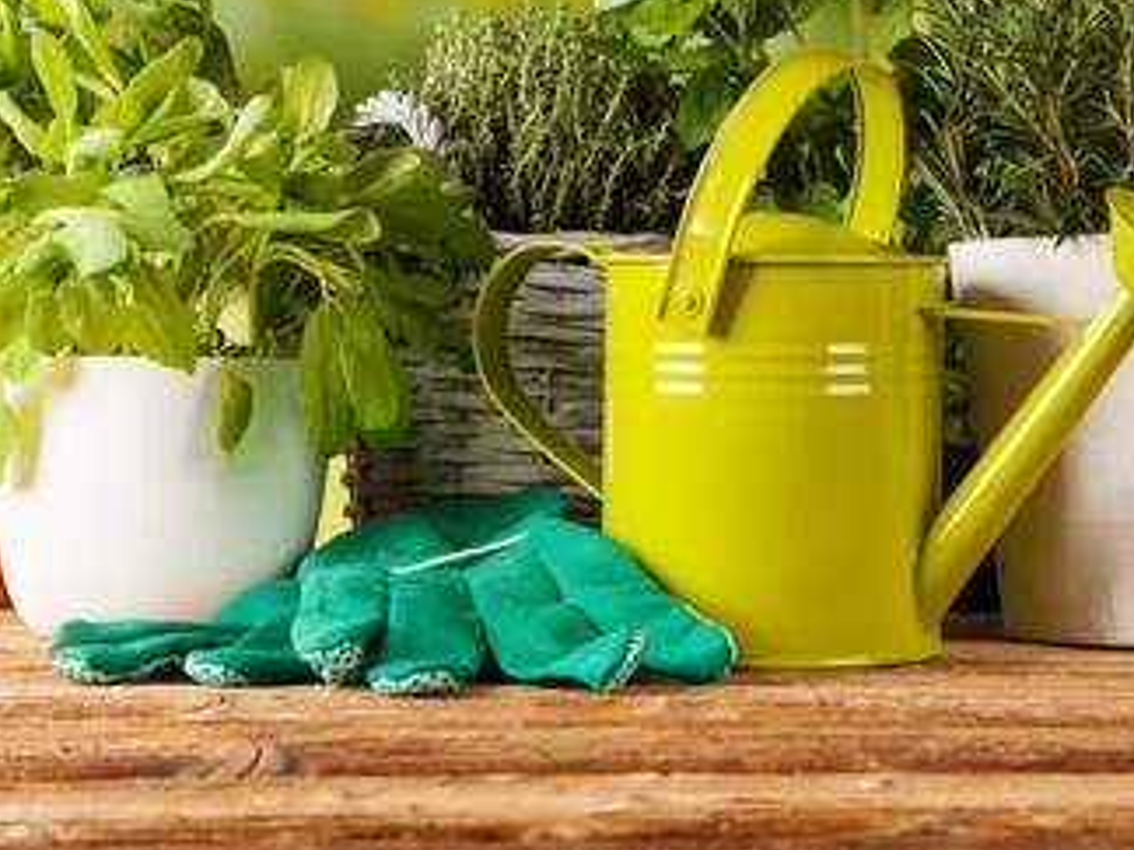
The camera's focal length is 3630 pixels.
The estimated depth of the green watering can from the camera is 1.24 m.
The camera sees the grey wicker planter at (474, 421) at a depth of 1.40 m.
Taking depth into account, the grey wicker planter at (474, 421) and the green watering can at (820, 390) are 0.21 m apart.
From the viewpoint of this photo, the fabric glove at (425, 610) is 1.23 m away.
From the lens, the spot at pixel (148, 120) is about 1.27 m away.
